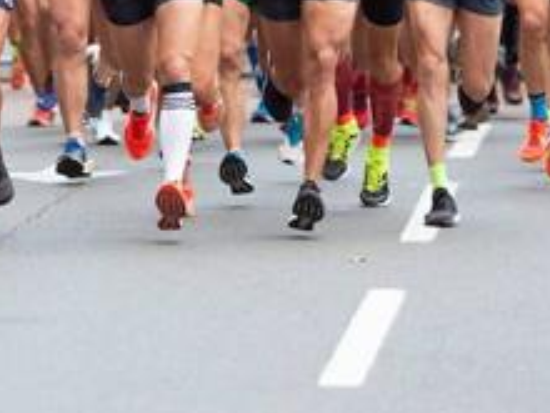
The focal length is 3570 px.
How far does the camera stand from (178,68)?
13.3 m

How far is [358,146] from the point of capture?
58.1ft

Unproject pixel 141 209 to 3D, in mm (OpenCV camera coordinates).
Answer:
(-541, 10, 14427)

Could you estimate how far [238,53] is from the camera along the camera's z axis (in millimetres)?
15964

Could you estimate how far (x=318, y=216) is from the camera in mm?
13333

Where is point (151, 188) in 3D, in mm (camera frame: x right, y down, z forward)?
(-532, -75, 15347)

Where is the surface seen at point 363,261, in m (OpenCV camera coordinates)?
(0.31, 0.19, 12.40)

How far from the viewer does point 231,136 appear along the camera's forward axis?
1508 cm

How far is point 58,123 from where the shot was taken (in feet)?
63.9

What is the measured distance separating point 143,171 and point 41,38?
2.59 meters

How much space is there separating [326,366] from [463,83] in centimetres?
512

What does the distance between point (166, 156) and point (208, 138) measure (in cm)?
519

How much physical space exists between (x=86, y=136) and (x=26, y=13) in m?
1.44

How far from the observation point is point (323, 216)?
13.7m

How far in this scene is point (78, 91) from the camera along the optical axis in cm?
1532

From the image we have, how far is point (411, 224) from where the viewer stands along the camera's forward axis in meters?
13.7

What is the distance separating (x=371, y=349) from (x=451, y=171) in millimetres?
6174

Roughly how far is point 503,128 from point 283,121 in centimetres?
370
